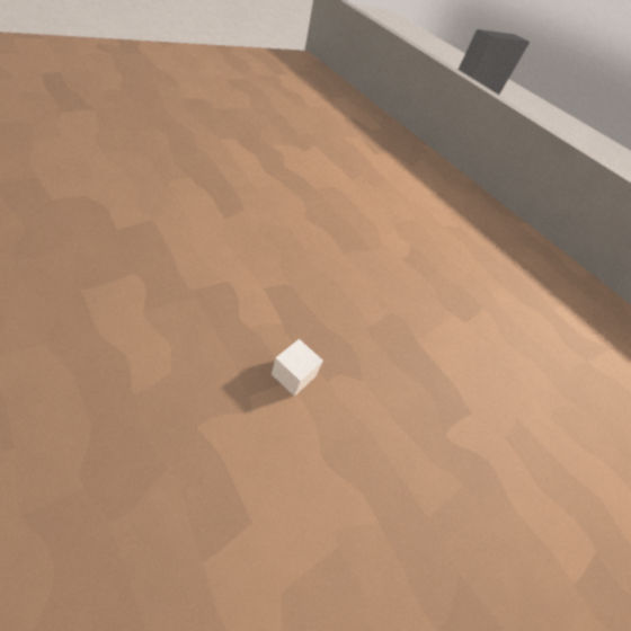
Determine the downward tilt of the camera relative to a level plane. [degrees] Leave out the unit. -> 50
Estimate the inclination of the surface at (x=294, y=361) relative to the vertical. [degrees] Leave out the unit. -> 90
